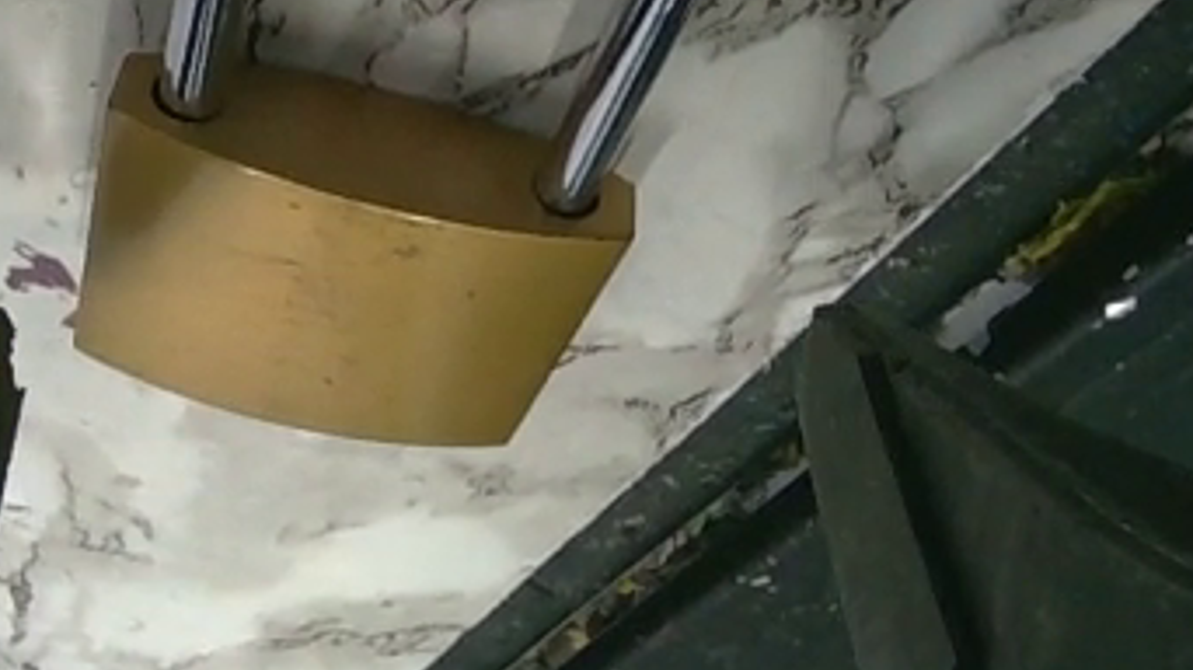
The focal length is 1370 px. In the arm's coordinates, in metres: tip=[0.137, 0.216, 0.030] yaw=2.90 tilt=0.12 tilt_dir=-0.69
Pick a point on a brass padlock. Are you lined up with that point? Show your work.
Brass padlock: at (336, 256)
Going straight down, the gripper lands at: (425, 324)
Error right in the picture: about -0.008 m
Error up in the picture: about 0.011 m
Picture right, in the arm's axes = (cos(yaw), sin(yaw)) = (cos(2.90), sin(2.90)) = (-0.971, 0.239)
Picture up, in the arm's axes = (-sin(yaw), cos(yaw)) = (-0.239, -0.971)
Move = error right * picture right + error up * picture up = -0.008 * (-0.971, 0.239) + 0.011 * (-0.239, -0.971) = (0.005, -0.013) m
Target = tip + move = (0.137, 0.216) + (0.005, -0.013) = (0.142, 0.203) m
Distance to move = sqrt(0.005^2 + (-0.013)^2) = 0.014 m
Lined up (within 0.02 m)? 0.014 < 0.02, so yes
